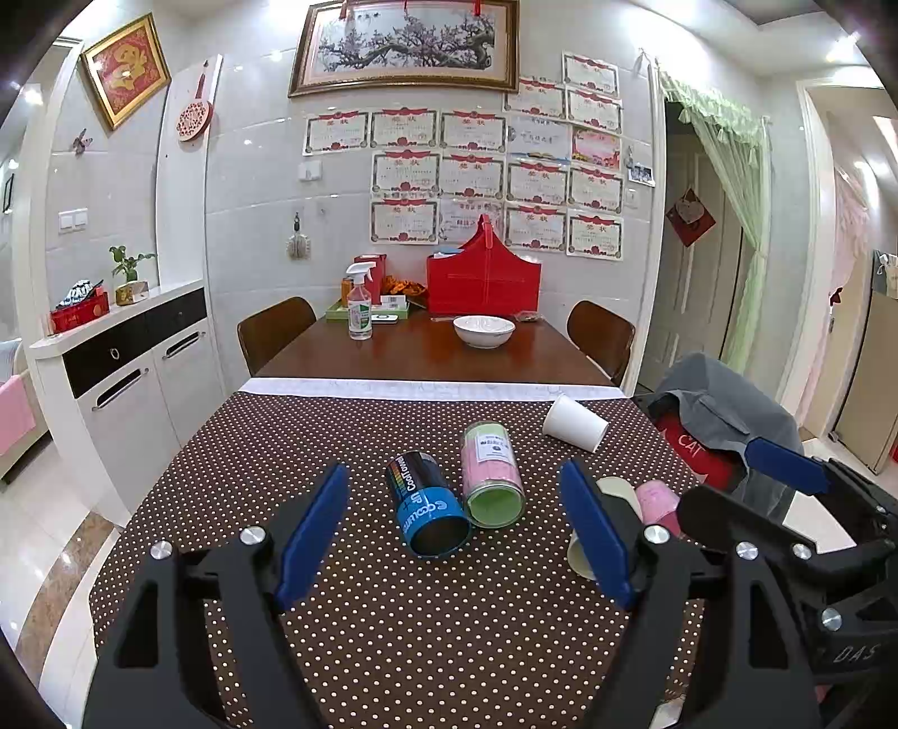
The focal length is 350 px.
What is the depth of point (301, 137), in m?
1.10
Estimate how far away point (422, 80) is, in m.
1.02
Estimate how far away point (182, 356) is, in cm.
116.3
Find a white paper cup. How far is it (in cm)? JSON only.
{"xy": [572, 424], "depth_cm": 49.3}
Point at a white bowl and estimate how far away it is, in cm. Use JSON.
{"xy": [484, 332], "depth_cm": 86.8}
